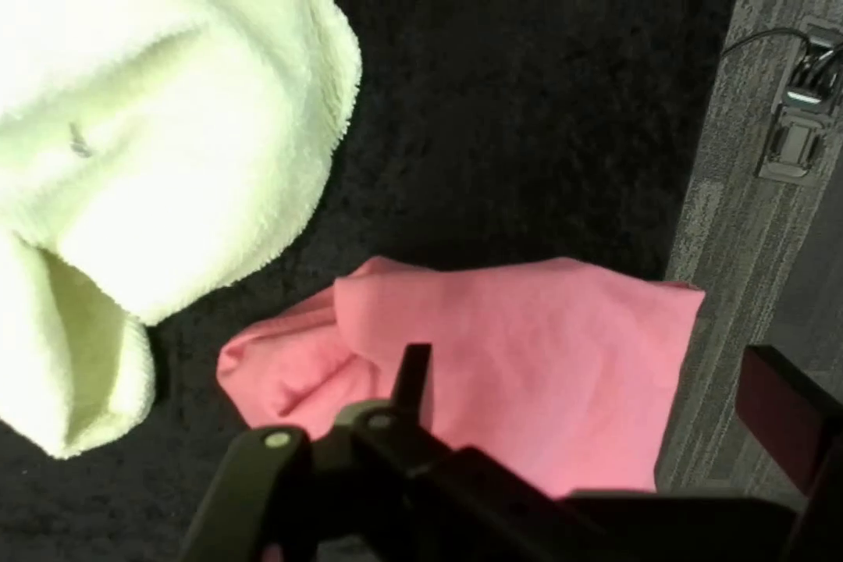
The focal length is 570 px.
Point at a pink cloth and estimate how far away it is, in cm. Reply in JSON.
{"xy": [556, 334], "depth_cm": 21.9}
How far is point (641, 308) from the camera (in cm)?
23.6
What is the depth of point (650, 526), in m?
0.09
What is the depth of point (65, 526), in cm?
26.9
